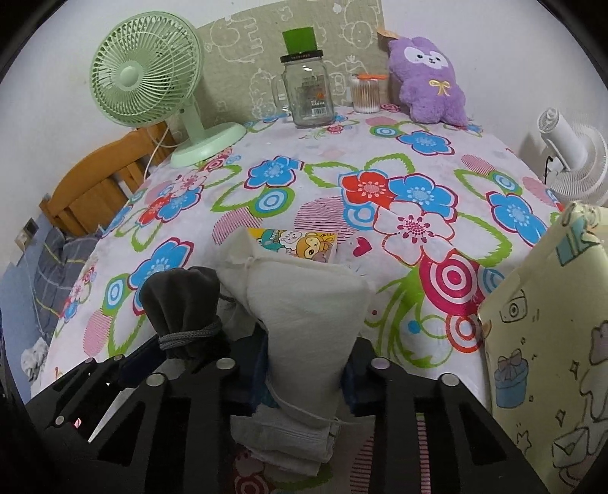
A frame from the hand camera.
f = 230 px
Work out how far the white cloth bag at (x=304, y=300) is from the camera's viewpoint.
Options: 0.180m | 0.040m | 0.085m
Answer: 0.085m
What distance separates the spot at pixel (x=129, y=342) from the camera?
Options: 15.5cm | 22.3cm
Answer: 15.5cm
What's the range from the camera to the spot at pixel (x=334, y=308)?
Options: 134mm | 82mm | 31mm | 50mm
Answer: 82mm
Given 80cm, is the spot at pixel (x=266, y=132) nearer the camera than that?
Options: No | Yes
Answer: Yes
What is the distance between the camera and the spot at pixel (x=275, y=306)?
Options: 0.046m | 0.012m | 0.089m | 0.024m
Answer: 0.089m
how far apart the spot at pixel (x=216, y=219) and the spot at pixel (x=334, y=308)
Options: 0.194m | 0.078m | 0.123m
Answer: 0.194m
